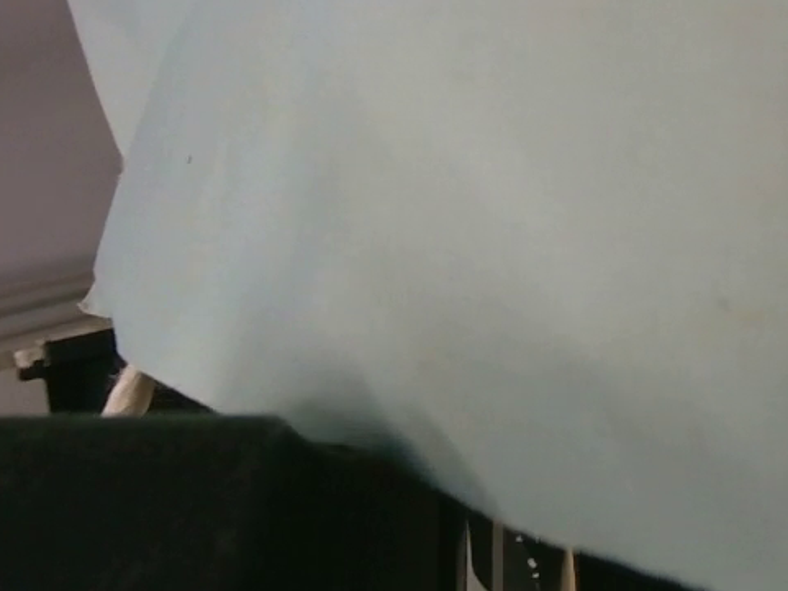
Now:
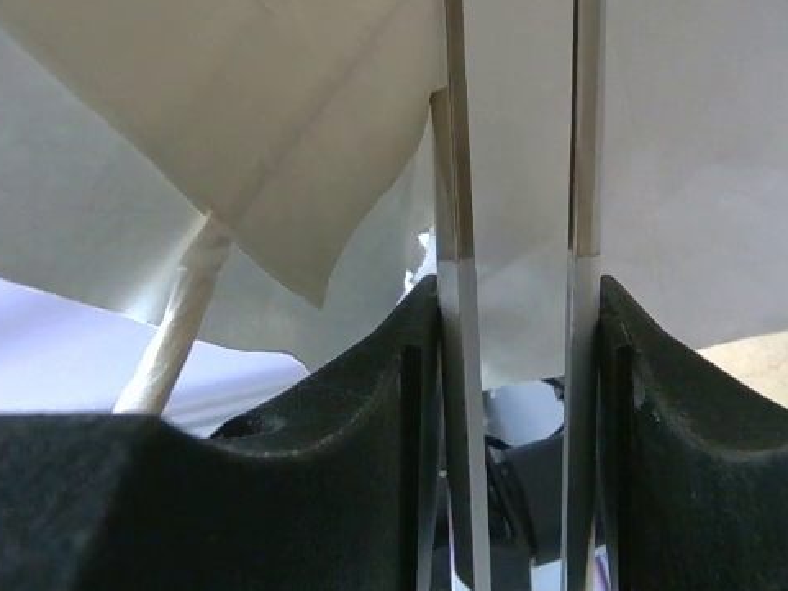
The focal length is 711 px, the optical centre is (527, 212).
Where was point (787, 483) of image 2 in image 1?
on the gripper
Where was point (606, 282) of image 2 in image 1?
moved
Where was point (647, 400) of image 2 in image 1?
on the gripper
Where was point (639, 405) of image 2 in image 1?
on the gripper
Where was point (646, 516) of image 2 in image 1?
on the gripper
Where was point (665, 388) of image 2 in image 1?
on the gripper
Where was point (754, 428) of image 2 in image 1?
on the gripper
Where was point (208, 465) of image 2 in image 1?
on the gripper
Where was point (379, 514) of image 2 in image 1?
on the gripper
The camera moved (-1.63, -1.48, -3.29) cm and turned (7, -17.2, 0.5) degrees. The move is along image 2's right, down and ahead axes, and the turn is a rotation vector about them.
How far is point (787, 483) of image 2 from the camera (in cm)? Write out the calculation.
Same point in image 1: it moves with the camera, so can't triangulate
Depth by eye ≈ 4.2 cm
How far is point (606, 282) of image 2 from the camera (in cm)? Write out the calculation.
Same point in image 1: it moved, so can't triangulate
Depth by eye ≈ 13.6 cm
